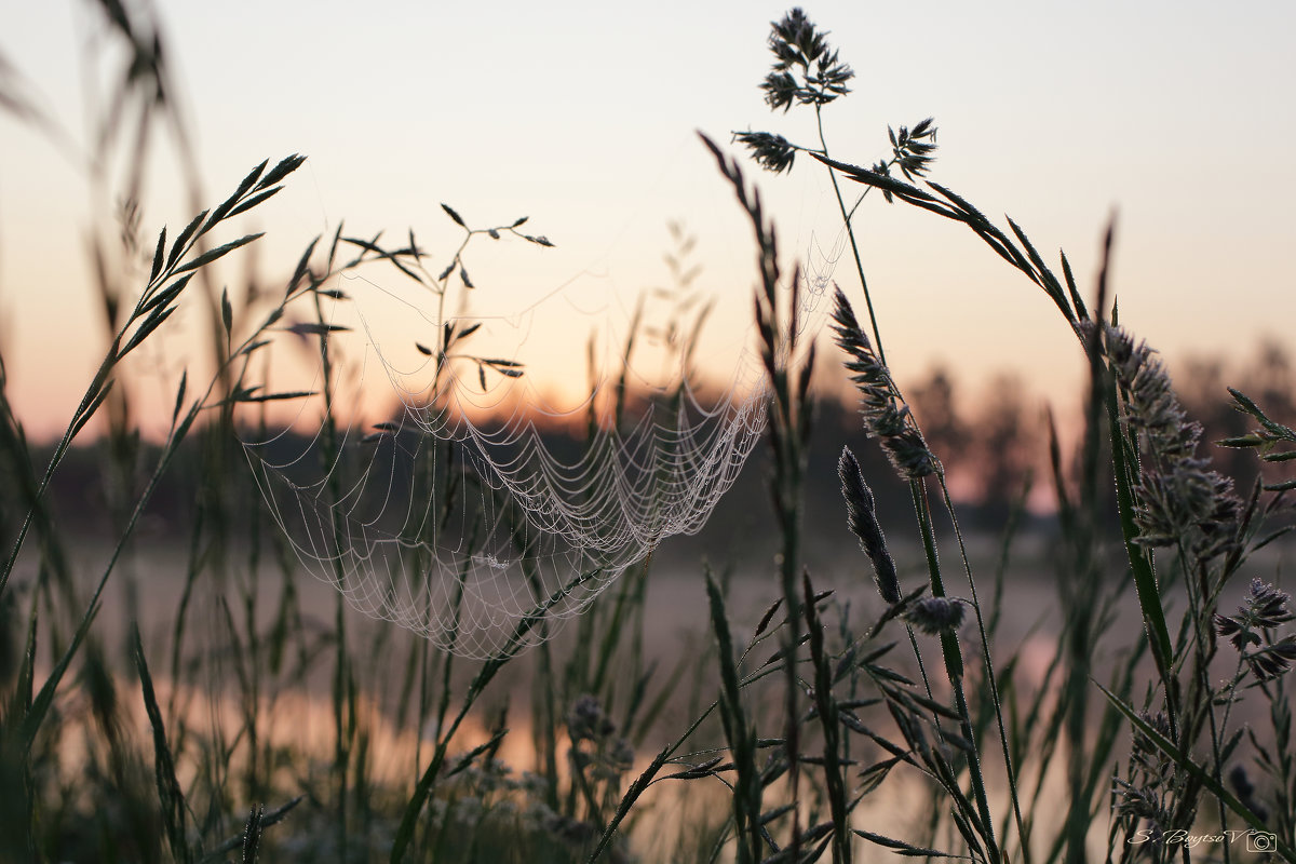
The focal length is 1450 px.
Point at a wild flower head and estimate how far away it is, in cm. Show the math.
Position in the image: (1171, 459)
Edge pixels: (1116, 326), (1206, 557)
Span in pixels = sqrt((1206 - 1116)**2 + (557 - 326)**2) = 248 px
Actual span ~ 8.5 cm
Depth = focal length * actual span / span in pixels = 1450 * 8.5 / 248 = 49.7 cm
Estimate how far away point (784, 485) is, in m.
0.45
